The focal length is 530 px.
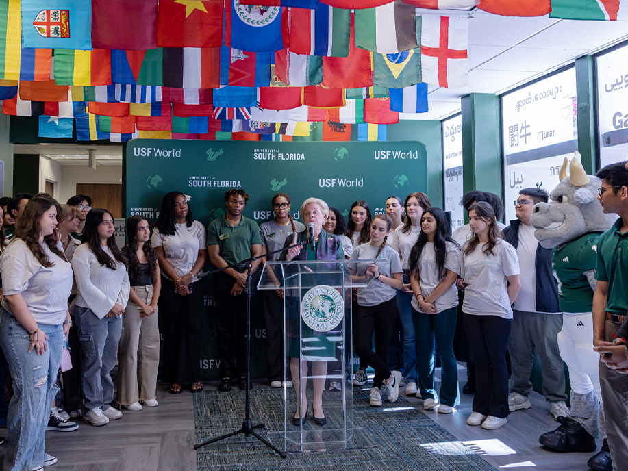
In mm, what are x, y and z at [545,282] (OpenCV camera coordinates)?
(1842, 373, 4165)

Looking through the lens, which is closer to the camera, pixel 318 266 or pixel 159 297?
pixel 318 266

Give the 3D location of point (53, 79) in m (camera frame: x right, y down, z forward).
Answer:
(-2.60, -1.56, 5.27)

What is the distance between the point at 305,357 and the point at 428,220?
1575 mm

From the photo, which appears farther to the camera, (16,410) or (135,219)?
(135,219)

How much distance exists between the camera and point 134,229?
4488 millimetres

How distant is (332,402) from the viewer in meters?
3.40

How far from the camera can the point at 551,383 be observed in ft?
13.6

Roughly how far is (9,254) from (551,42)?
5677mm

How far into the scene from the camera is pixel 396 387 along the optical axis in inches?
177

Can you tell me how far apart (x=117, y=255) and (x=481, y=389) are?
9.65 feet

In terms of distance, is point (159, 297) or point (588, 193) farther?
point (159, 297)

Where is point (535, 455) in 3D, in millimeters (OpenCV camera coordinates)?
(1395, 1389, 3301)

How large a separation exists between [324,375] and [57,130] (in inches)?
268

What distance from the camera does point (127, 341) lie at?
441 centimetres

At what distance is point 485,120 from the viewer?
26.7 ft

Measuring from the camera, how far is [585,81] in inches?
242

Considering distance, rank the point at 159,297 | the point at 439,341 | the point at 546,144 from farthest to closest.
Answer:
the point at 546,144
the point at 159,297
the point at 439,341

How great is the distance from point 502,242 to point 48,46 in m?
3.85

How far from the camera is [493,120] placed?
8169mm

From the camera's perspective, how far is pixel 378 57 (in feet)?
16.3

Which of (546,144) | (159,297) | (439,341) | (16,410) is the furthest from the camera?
(546,144)

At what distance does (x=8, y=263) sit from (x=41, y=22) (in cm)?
239
